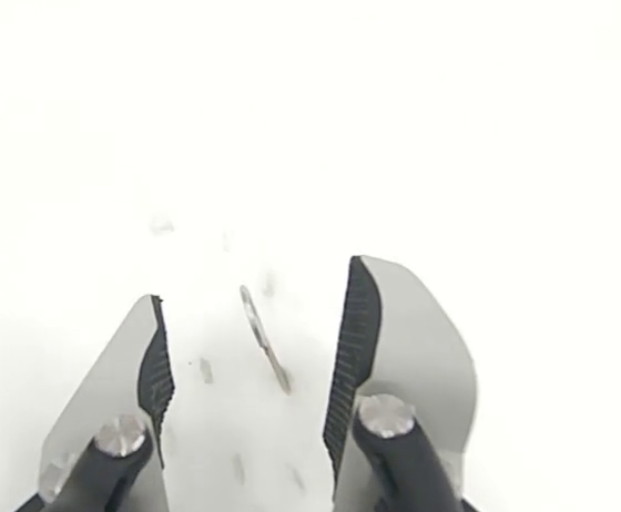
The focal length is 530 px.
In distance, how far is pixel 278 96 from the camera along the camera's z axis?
0.191 metres

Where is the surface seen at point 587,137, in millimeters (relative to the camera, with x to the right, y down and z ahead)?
(95, -41, 202)

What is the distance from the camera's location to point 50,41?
185 mm

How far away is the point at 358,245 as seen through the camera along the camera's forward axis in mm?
177

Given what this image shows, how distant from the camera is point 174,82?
0.613 feet

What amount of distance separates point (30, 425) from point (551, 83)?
0.211 meters

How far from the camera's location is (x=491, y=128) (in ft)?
0.649

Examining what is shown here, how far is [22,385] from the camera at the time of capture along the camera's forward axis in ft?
0.485

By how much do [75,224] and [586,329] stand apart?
16.6cm

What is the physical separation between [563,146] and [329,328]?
0.344ft

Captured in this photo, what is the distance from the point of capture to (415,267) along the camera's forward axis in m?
0.178

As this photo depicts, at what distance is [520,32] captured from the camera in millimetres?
213

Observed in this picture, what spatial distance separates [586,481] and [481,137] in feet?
0.375

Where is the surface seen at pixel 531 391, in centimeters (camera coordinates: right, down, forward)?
(6.7, 4.1, 17.0)

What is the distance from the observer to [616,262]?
0.188m

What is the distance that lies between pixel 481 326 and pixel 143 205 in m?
0.115

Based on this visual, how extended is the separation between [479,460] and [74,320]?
129 millimetres

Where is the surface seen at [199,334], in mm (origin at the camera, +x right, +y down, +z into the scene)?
(-34, 23, 162)
